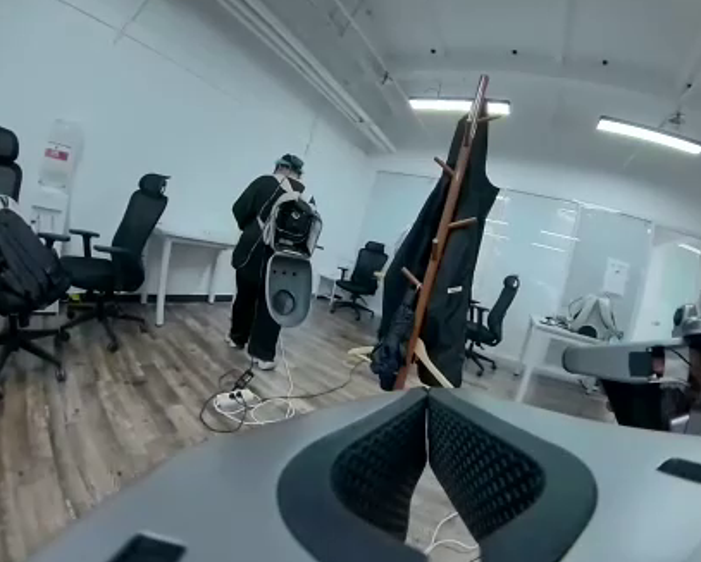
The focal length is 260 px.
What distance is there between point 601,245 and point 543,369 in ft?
6.376

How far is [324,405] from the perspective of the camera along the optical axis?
5.432 feet

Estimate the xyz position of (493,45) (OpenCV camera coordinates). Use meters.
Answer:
(1.562, -2.950, 2.170)

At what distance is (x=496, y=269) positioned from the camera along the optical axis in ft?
10.606

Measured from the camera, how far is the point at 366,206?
453.5 cm

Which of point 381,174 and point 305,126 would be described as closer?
point 305,126

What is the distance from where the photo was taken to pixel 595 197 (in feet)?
8.237

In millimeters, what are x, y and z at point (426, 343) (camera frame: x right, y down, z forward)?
(251, 219, 850)

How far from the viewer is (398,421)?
9.0cm

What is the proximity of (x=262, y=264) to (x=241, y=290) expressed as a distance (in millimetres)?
290

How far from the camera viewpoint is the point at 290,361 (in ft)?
7.156

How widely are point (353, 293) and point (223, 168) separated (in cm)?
238.2

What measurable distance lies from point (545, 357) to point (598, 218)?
215.0 cm

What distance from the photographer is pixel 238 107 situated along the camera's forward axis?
2551mm

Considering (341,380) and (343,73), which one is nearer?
(341,380)

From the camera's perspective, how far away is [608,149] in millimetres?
2349

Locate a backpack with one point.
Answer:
(291, 221)

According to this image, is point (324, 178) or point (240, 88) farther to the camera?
point (324, 178)

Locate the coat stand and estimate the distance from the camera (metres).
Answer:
(446,226), 0.788 metres
